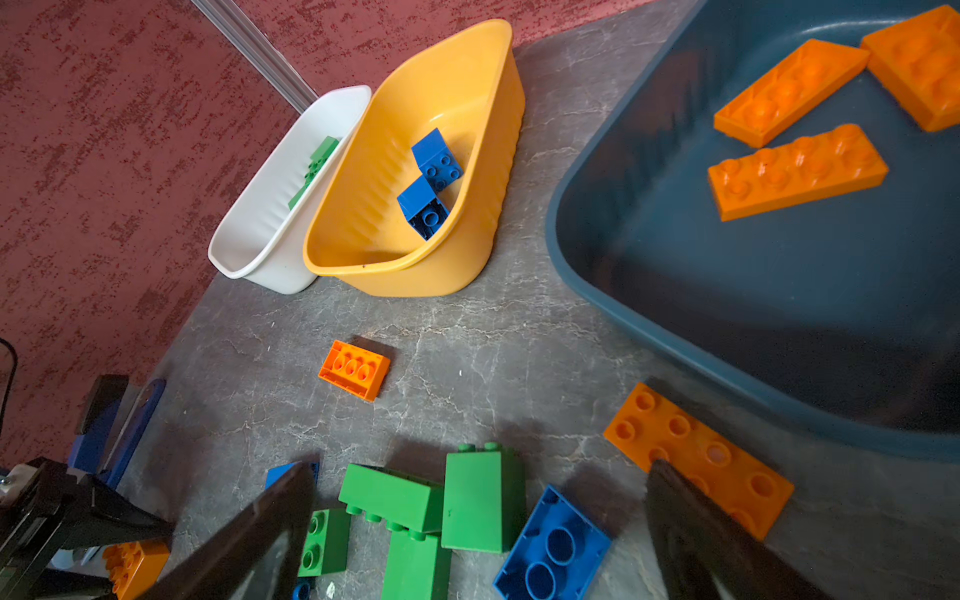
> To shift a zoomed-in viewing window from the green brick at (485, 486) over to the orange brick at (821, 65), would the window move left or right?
right
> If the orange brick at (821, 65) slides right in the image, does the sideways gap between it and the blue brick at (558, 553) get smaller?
no
